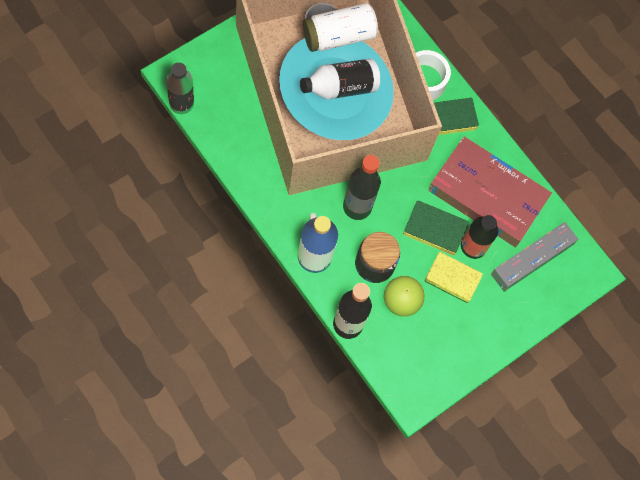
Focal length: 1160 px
### the camera and the box @ 489,190 less than 4 m apart?
yep

### Camera distance of the plate @ 335,111?
It's about 2.3 m away.

### Estimate how far from the lens the bottle @ 353,312 is.
Looks like 2.1 m.

### camera to the spot at pixel 130,53 distance pls
The spot at pixel 130,53 sits about 3.2 m away.

